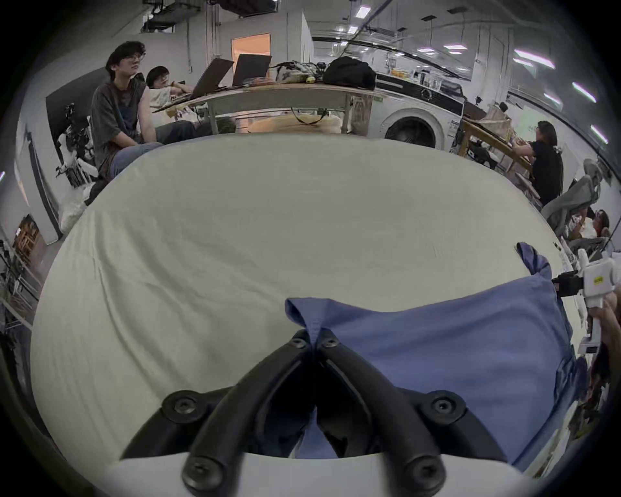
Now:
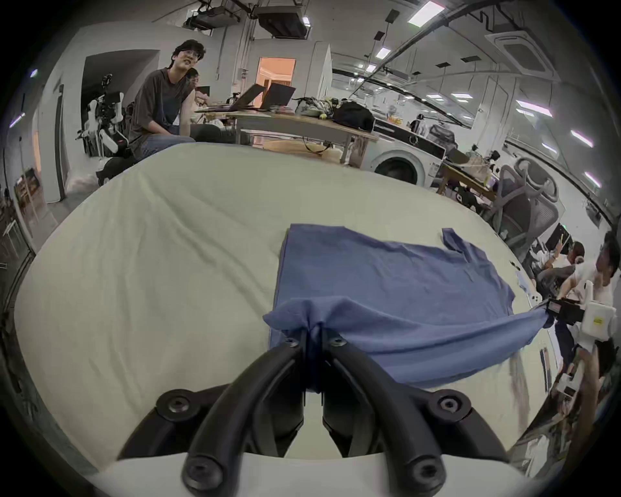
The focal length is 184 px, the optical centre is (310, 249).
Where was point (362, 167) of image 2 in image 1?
[369, 134]
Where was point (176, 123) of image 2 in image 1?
[138, 130]
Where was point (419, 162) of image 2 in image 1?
[436, 121]
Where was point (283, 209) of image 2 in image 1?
[264, 245]
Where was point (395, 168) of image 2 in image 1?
[405, 128]
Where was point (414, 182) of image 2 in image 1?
[433, 144]
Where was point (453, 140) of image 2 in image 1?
[462, 94]
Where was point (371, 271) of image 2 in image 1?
[435, 364]
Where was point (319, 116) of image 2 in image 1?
[306, 81]
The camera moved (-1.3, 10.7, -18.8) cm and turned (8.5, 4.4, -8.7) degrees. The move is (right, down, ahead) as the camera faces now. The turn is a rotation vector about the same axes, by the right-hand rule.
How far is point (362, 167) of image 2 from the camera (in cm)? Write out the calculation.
Same point in image 1: (369, 134)
Lens distortion: too large to triangulate
Depth ≈ 116.2 cm
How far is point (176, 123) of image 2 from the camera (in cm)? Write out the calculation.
Same point in image 1: (138, 130)
Lens distortion: too large to triangulate
Depth ≈ 84.7 cm
